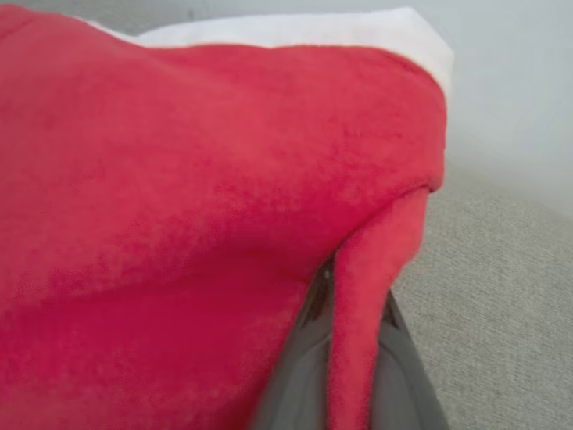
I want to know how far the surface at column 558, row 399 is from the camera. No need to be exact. The surface at column 558, row 399 sits about 6 inches away.
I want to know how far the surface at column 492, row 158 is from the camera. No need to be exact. The surface at column 492, row 158 sits about 14 inches away.
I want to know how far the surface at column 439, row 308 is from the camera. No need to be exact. The surface at column 439, row 308 sits about 6 inches away.
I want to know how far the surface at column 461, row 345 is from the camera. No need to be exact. The surface at column 461, row 345 sits about 6 inches away.
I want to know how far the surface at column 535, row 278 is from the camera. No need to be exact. The surface at column 535, row 278 sits about 7 inches away.
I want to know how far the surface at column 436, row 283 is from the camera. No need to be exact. The surface at column 436, row 283 sits about 7 inches away.
